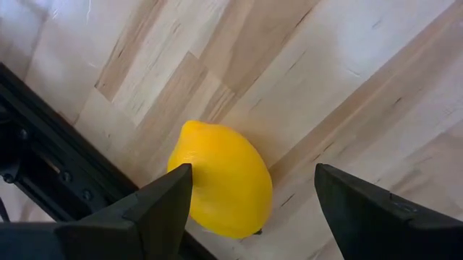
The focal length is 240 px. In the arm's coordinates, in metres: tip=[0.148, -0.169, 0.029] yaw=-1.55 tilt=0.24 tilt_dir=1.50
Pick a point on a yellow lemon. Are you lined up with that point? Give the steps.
Yellow lemon: pixel (230, 208)
Spot straight below the gripper: (261, 154)
Error right in the picture: about -0.011 m
Error up in the picture: about -0.020 m
Picture right, in the arm's axes = (cos(yaw), sin(yaw)) = (cos(-1.55), sin(-1.55)) = (0.021, -1.000)
Picture up, in the arm's axes = (-sin(yaw), cos(yaw)) = (1.000, 0.021)
Move = error right * picture right + error up * picture up = -0.011 * (0.021, -1.000) + (-0.020) * (1.000, 0.021) = (-0.020, 0.011) m
Target = tip + move = (0.148, -0.169) + (-0.020, 0.011) = (0.128, -0.158) m
Length of the move = sqrt((-0.020)^2 + 0.011^2) = 0.023 m
Lined up (within 0.02 m)? 0.023 >= 0.02, so no
